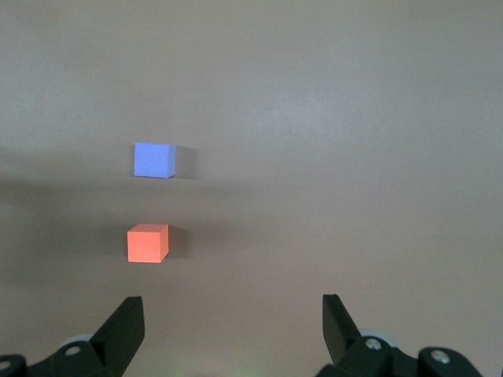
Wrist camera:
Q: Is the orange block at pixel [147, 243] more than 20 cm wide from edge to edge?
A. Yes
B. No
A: B
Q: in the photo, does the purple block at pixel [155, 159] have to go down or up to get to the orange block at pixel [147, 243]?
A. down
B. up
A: A
